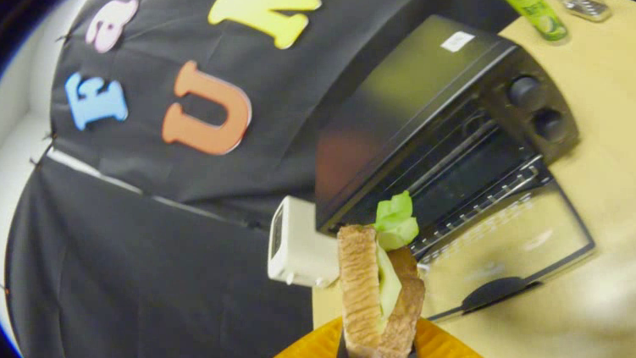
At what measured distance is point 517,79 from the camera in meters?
0.186

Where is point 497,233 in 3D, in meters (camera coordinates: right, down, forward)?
(0.243, 0.081, 0.307)

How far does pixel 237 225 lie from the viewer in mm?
1054

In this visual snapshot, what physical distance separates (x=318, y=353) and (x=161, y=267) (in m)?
0.962

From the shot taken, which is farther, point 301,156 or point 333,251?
point 301,156

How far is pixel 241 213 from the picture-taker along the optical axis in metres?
1.009

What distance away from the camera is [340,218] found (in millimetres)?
362

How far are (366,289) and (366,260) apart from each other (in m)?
0.016

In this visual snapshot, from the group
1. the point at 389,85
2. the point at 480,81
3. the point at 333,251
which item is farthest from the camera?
the point at 333,251

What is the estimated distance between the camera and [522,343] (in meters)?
0.187

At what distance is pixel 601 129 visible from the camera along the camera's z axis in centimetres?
19.6

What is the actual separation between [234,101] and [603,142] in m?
0.843

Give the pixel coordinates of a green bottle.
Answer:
[530, 4]

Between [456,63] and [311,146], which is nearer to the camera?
[456,63]

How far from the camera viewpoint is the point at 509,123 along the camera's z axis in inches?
8.76

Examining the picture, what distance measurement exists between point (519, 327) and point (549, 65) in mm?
479

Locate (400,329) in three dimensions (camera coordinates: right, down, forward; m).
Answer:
(0.031, 0.071, 0.093)

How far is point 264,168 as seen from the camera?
888 mm

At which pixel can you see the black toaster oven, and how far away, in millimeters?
(437, 112), 243 millimeters
